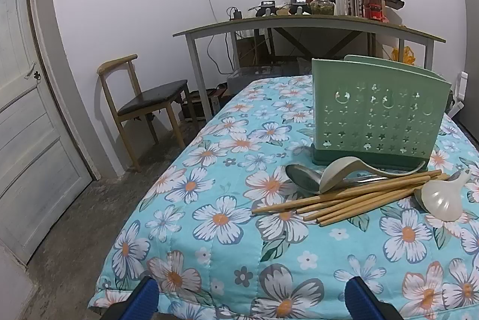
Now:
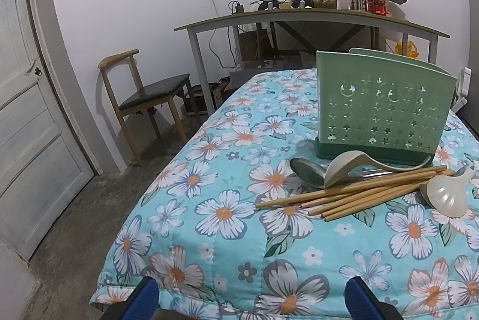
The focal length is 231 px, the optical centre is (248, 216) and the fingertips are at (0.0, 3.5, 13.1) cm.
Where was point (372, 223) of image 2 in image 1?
[367, 228]
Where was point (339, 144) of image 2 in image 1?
[334, 151]
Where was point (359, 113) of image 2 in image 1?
[354, 119]
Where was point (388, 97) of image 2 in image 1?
[383, 103]
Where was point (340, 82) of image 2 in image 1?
[335, 89]
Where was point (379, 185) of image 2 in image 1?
[374, 190]
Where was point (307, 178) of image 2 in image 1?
[303, 184]
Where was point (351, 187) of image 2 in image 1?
[346, 193]
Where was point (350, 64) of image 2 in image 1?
[345, 71]
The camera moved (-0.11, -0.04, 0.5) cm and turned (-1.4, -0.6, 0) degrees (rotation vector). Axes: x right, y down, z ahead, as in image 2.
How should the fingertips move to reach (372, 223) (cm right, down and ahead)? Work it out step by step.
In image 1: (367, 228)
Lens distortion: too large to triangulate
Depth by eye ≈ 20.5 cm
Right of the camera ≈ 12.2 cm
Down from the camera ≈ 0.7 cm
Offset = (right, down, depth) - fingertips = (12.2, 0.7, 20.5) - (0.0, 3.5, 13.1) = (12.2, -2.8, 7.4) cm
Between the fingers? no
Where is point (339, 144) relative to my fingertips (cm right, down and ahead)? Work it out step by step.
In image 1: (334, 151)
Lens distortion: too large to triangulate
Depth by eye ≈ 27.5 cm
Right of the camera ≈ 11.8 cm
Down from the camera ≈ -9.4 cm
Offset = (right, down, depth) - fingertips = (11.8, -9.4, 27.5) - (0.0, 3.5, 13.1) = (11.8, -12.9, 14.4) cm
Between the fingers? no
